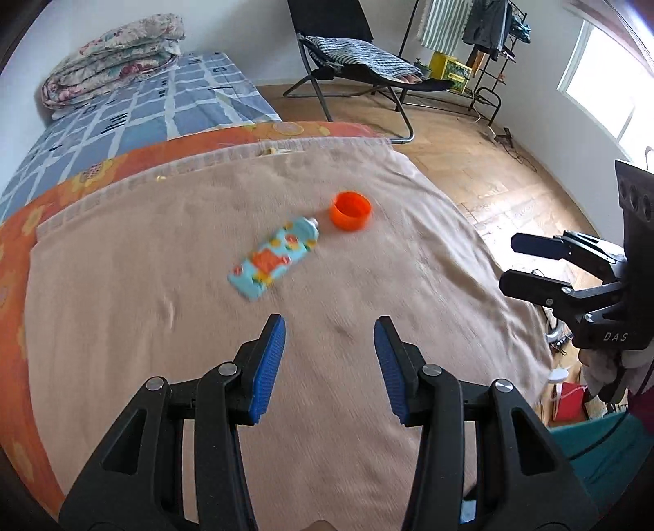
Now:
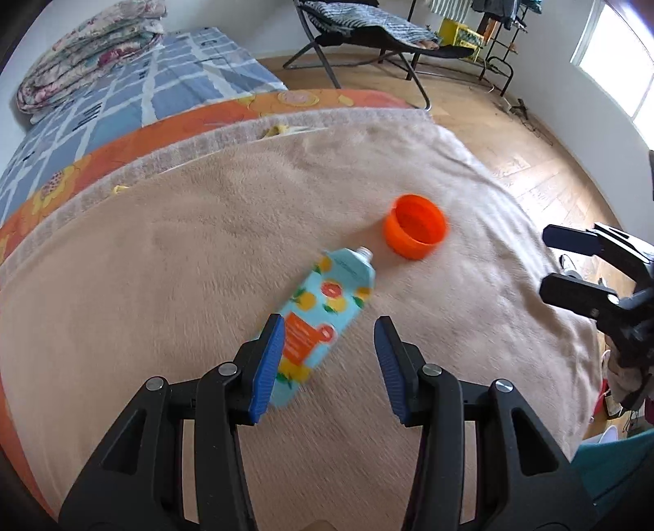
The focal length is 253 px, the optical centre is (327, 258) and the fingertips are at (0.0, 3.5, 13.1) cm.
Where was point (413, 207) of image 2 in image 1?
[349, 199]
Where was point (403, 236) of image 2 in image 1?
[341, 216]
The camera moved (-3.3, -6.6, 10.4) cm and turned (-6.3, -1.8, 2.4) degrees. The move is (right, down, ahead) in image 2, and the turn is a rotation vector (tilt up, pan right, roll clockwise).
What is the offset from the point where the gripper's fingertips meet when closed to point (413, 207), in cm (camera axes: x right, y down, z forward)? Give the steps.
Same point in image 1: (349, 199)
Lens distortion: small
With the camera's turn undone = (349, 199) rotated by (6.3, 1.8, -2.4) degrees = (355, 167)
Shift in x = 355 - 413 = -58 px
Pixels from centre = 355 - 327 = 28 px
Depth = (focal length * move right - pixels from centre * move ahead) / shift = (253 * (-3.3) - 28 * 10.4) / (-58) = (-834.9 - 291.2) / (-58) = -1126.1 / (-58) = 19.4 cm
Right of the camera ≈ 7.0 cm
Down from the camera ≈ -4.2 cm
From the fingertips = (right, down, depth) - fingertips = (7.0, -4.2, 19.4) - (0.0, 3.5, 13.1) = (7.0, -7.7, 6.3) cm
If I closed now, would that point be between the fingertips? no
